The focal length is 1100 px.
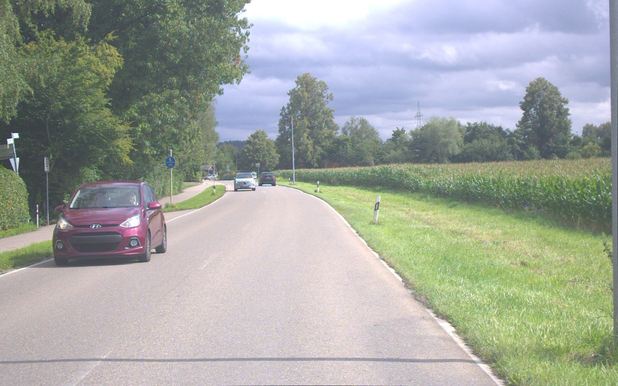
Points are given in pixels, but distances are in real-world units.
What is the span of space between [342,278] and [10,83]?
20.3 metres

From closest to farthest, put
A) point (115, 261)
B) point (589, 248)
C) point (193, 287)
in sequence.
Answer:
point (193, 287) < point (115, 261) < point (589, 248)

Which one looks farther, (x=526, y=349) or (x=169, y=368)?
(x=526, y=349)

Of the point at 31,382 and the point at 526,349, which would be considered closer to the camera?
the point at 31,382

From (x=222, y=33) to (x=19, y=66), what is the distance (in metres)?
22.5

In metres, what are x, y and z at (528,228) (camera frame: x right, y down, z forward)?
(6.21, 1.11, 30.93)

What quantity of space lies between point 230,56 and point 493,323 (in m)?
51.3

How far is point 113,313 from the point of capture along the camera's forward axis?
40.2ft

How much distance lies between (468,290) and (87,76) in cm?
3498

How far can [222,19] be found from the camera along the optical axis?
58.2 metres

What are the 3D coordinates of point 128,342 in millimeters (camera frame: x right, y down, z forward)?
(-1629, 1387, 10044)

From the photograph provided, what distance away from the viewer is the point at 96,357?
917 centimetres

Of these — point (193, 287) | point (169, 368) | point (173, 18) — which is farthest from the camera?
point (173, 18)

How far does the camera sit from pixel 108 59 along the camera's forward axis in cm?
4975

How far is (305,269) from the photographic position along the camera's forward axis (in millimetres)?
17748

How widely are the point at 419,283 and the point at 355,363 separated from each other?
6.54 meters

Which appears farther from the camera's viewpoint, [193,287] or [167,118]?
[167,118]

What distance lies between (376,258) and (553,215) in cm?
1780

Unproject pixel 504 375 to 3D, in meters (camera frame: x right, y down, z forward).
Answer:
(1.52, 1.42, 8.45)

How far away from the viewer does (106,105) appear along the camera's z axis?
159ft

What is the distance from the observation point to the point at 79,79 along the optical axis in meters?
46.7

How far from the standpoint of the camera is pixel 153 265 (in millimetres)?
18955

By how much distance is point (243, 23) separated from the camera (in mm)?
60086
